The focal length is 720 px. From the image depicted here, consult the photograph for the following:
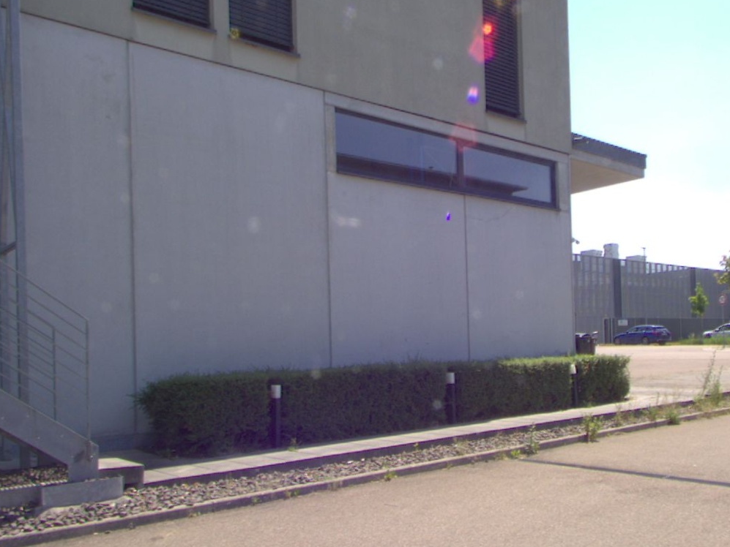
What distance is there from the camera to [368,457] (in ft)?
26.5

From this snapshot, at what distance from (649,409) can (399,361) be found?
430cm

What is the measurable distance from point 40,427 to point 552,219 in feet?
34.3

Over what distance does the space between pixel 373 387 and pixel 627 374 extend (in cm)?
603

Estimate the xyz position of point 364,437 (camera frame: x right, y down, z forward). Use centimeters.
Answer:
(-1, 204, 916)

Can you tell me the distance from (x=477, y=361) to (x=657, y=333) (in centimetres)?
4256

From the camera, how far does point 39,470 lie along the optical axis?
6587 mm

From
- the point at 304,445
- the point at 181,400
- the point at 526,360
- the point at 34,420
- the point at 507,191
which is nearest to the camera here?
the point at 34,420

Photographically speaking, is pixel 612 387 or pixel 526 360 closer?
pixel 526 360

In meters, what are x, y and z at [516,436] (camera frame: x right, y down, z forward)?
(2.07, 2.12, 9.51)

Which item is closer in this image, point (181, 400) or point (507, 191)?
point (181, 400)

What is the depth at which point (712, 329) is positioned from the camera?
198 feet

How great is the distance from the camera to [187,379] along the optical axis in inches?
314

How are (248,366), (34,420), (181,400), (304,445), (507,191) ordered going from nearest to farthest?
(34,420) < (181,400) < (304,445) < (248,366) < (507,191)

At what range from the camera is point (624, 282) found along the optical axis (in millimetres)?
77892

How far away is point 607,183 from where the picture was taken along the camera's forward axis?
16942 millimetres

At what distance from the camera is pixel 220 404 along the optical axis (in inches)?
320

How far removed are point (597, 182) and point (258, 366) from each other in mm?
10311

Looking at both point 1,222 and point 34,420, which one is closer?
point 34,420

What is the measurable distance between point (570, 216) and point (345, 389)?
725cm

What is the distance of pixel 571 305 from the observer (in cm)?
1418

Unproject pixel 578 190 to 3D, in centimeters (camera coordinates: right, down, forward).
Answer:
(529, -196, 1761)

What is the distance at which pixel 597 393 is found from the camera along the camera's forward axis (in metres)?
12.6
